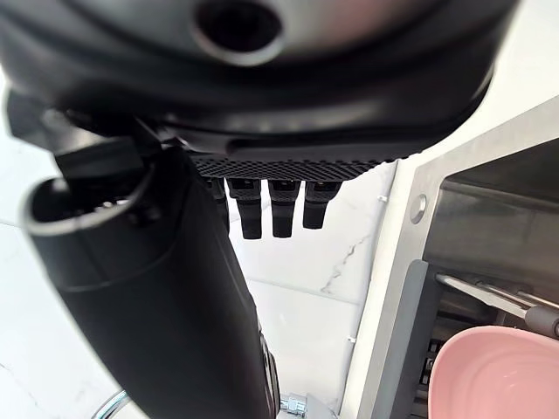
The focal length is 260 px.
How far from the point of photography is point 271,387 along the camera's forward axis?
10.5cm

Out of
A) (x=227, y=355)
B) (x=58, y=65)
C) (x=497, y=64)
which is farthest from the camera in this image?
(x=497, y=64)

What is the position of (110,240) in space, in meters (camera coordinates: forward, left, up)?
(0.046, 0.029, -0.004)

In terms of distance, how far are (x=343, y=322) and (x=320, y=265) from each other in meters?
0.13

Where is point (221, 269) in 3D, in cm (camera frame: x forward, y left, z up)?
(6.7, 1.5, -1.3)

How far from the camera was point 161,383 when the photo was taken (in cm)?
6.1

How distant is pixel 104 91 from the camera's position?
4.6cm

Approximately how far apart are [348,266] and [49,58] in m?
0.55

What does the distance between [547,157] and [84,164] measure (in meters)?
0.21

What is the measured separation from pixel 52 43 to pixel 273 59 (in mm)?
34

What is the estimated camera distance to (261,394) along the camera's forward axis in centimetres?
8.7

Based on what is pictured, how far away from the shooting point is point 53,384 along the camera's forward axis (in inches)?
21.18

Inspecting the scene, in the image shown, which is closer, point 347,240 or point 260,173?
point 260,173

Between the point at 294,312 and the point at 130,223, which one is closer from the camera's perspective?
the point at 130,223

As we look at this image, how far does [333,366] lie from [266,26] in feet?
2.10

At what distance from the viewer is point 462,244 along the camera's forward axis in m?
0.20

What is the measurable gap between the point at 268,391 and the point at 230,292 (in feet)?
0.17

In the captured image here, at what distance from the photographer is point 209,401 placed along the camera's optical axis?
6.9cm

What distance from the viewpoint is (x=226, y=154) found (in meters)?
0.06

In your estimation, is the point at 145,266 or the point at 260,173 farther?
the point at 260,173

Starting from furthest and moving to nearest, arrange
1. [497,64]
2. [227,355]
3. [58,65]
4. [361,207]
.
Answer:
1. [361,207]
2. [497,64]
3. [227,355]
4. [58,65]

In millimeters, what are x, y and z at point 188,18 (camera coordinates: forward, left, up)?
(40, 14, 30)

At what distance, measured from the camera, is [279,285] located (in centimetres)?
55.4
